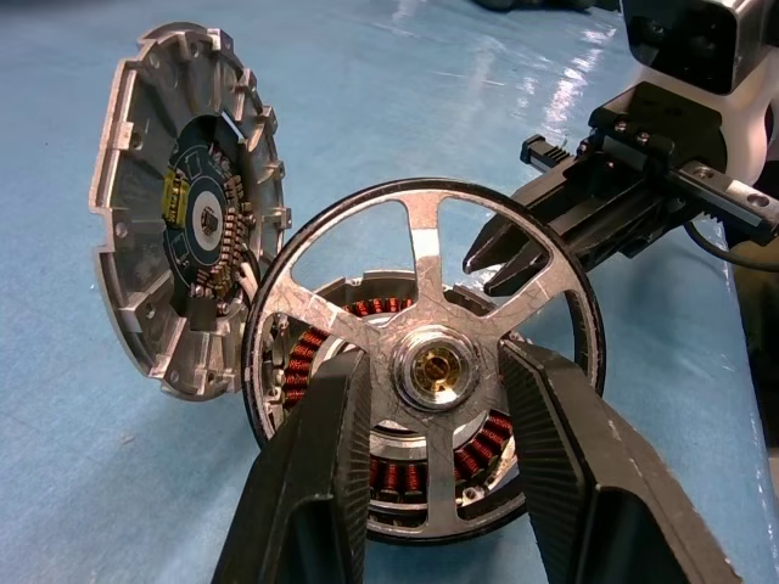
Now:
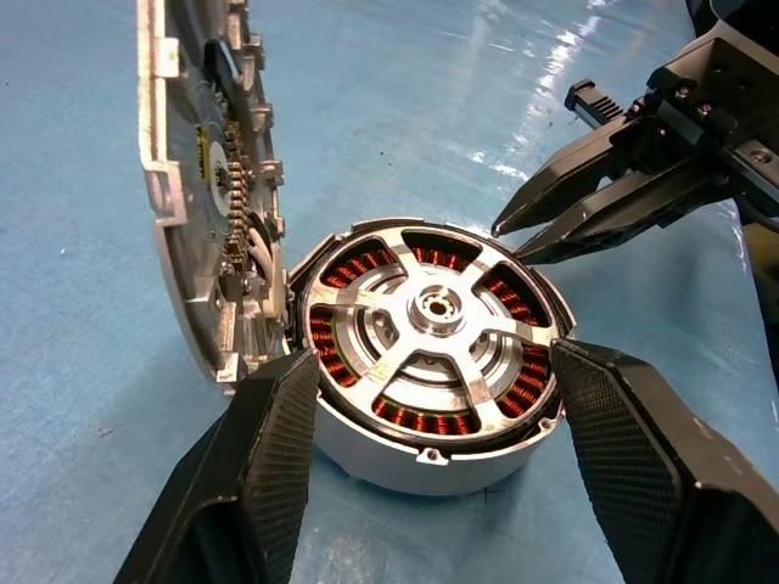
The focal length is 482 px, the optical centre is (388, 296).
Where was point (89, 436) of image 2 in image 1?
[114, 443]
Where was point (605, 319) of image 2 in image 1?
hidden
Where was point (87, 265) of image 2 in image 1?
hidden
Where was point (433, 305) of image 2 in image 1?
moved
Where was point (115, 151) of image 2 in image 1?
hidden
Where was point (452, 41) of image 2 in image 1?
[446, 80]
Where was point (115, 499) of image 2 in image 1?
[134, 496]
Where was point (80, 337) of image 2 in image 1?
[108, 360]
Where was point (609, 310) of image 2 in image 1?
hidden
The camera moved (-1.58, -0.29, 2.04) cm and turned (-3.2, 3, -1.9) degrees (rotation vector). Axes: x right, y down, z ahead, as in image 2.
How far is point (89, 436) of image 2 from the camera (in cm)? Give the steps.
In image 1: (114, 443)
Lens distortion: small
Corrected for the turn = (114, 443) rotated by (3.2, -3, 1.9) degrees = (80, 409)
Parallax in y = 409 - 436 = -27 px
Pixels from centre = 409 - 296 = 113 px
Depth = (focal length * move down - pixels from centre * move ahead) / parallax = (482 * (-0.29) - 113 * 2.04) / (-27) = (-139.78 - 230.52) / (-27) = -370.3 / (-27) = 13.7 cm
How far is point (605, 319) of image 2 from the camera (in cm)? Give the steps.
In image 1: hidden, so can't triangulate
Estimated depth ≈ 20.9 cm
